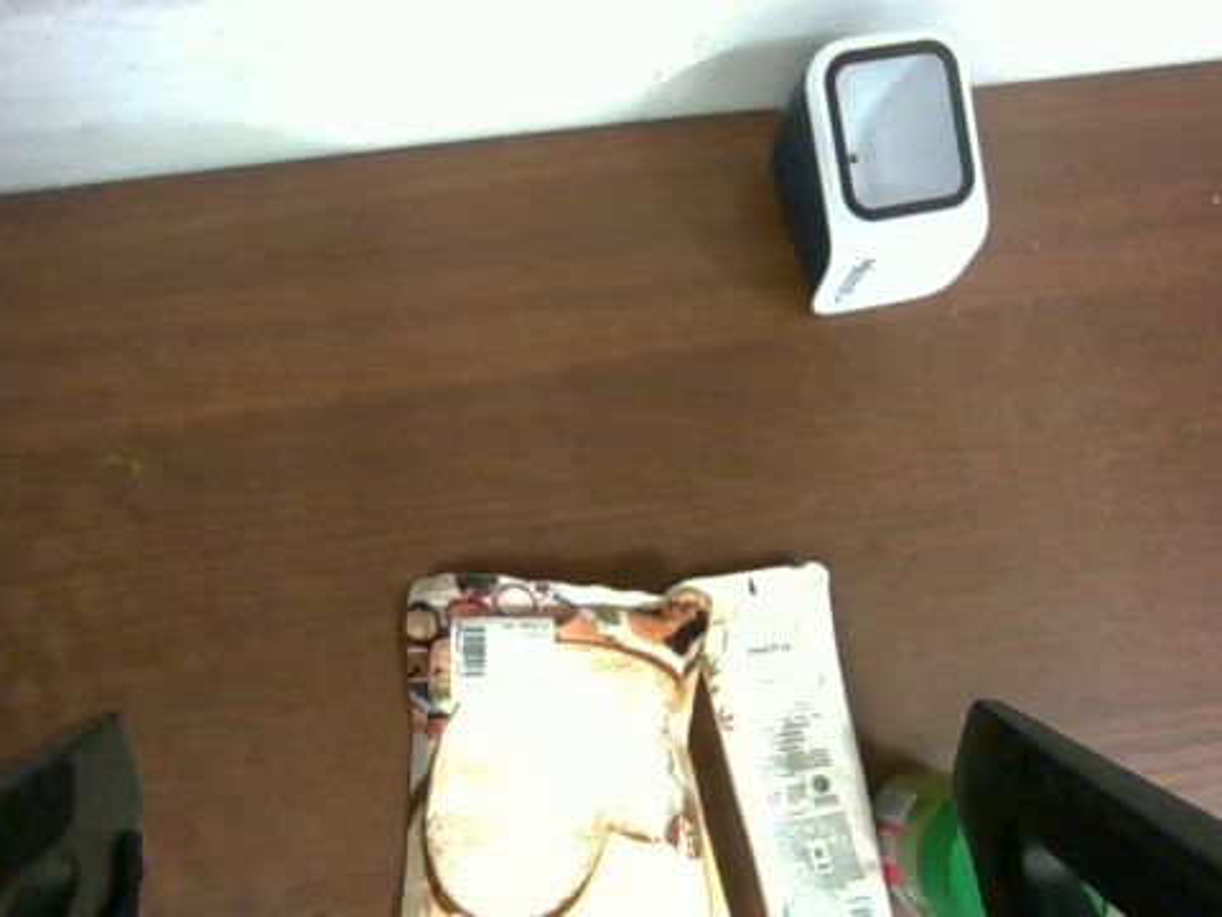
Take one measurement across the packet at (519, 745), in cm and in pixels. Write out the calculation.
Physical size ≈ 13.0 cm
Edge pixels: (413, 745), (686, 745)
Size in the image = 686 - 413 = 273 px
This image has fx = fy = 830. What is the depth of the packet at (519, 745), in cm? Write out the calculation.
Distance from the camera = focal length · physical size / size in the image = 830 · 13.0 / 273 = 39.5 cm
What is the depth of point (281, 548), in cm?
42.3
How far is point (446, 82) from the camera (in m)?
0.447
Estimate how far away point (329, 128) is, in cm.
46.7
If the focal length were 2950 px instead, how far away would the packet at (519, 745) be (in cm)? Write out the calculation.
Distance from the camera = focal length · physical size / size in the image = 2950 · 13.0 / 273 = 140.5 cm
